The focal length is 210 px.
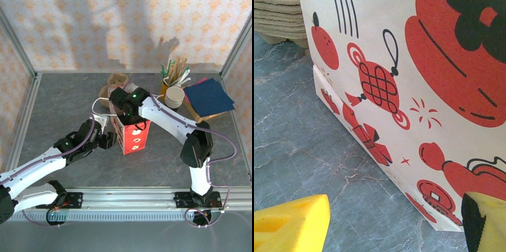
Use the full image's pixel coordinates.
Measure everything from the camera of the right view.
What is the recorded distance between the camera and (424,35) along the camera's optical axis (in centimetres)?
8.6

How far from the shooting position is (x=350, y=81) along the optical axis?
0.155m

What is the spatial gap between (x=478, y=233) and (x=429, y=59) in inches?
2.79

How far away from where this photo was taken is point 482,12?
67 millimetres

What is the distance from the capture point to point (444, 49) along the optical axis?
0.083 metres

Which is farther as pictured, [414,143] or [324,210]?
[414,143]

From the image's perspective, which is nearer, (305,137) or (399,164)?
(399,164)

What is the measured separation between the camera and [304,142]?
245 mm

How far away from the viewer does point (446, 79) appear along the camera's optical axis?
91 mm

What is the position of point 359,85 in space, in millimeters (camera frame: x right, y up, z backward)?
(-14, 28, -149)

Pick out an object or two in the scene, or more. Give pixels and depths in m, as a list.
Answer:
- bag (448, 77): 0.089 m
- brown trays (265, 18): 0.224 m
- table (276, 136): 0.244 m

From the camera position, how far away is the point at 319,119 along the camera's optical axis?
259 millimetres

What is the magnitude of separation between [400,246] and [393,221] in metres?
0.025

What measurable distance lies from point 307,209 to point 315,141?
17.7cm

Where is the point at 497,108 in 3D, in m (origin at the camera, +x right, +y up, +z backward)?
(0.047, 0.007, -0.082)

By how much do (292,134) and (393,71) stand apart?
0.577 feet

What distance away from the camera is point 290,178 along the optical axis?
0.228 metres

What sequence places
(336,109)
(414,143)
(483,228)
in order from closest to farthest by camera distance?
(483,228) → (414,143) → (336,109)
